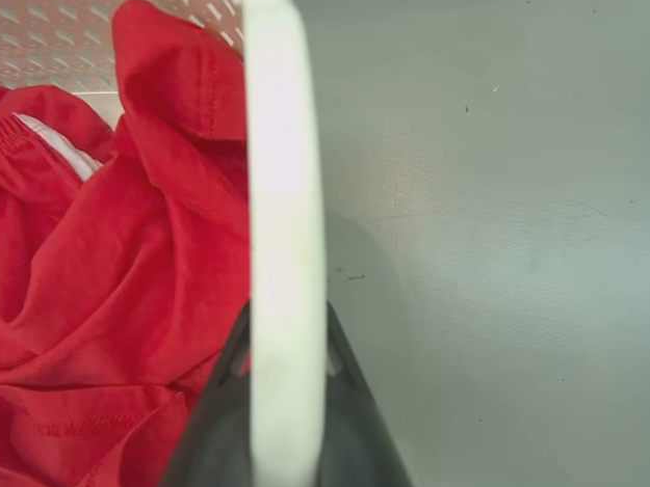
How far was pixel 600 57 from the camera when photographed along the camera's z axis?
0.784 feet

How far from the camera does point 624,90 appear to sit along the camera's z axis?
0.775 feet

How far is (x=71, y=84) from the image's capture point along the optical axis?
0.715 ft

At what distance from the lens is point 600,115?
0.236 meters

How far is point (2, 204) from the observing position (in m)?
0.185

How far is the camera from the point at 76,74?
0.214 m

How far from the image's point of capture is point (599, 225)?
0.231 meters

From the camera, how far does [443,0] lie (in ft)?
0.822
